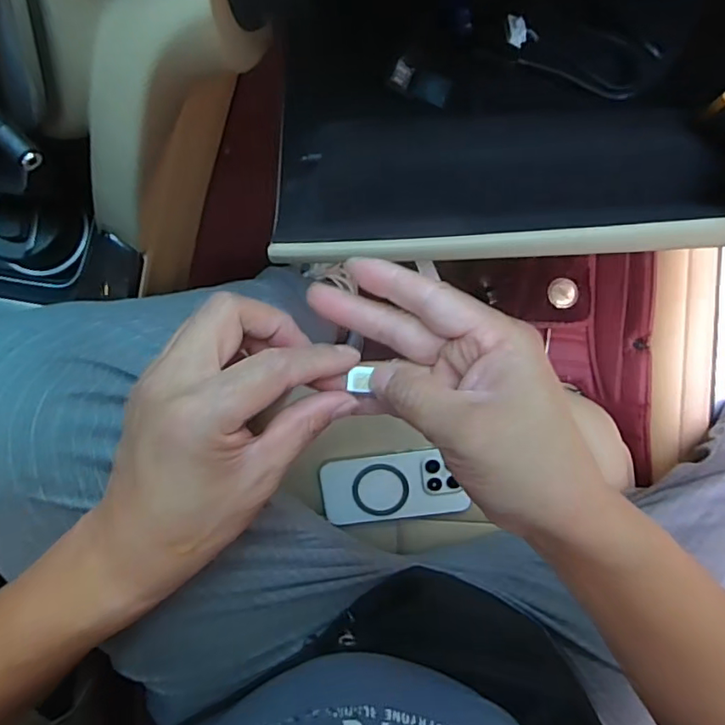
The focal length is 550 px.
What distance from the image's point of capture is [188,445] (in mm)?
221

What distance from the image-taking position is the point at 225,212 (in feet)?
1.980

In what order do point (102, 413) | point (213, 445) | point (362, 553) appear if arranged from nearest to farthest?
1. point (213, 445)
2. point (102, 413)
3. point (362, 553)

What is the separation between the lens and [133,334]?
34.5cm

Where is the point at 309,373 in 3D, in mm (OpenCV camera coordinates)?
(-24, 5, 250)

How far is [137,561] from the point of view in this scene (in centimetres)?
23.8

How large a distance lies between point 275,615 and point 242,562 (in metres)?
0.070

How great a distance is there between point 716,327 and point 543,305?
20.8 cm

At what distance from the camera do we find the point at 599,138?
38.2 centimetres

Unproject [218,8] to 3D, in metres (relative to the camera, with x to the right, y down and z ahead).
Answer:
(-0.065, -0.161, 0.250)

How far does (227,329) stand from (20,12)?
169mm

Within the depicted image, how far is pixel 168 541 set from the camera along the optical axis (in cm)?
23.6

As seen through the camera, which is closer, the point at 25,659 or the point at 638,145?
the point at 25,659

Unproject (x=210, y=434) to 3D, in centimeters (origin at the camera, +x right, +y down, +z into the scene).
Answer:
(-6.2, 2.9, 22.5)

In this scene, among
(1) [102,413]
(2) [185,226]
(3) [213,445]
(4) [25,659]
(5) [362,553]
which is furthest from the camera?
(2) [185,226]

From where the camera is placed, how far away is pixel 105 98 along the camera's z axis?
0.963 feet

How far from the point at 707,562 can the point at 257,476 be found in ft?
1.510

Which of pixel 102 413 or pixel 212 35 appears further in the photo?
pixel 102 413

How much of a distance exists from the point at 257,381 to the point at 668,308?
64.2 centimetres

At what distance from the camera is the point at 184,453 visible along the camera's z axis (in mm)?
221

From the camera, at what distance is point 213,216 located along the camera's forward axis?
59.1 centimetres

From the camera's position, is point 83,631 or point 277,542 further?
point 277,542

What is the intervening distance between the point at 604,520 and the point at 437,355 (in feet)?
0.335
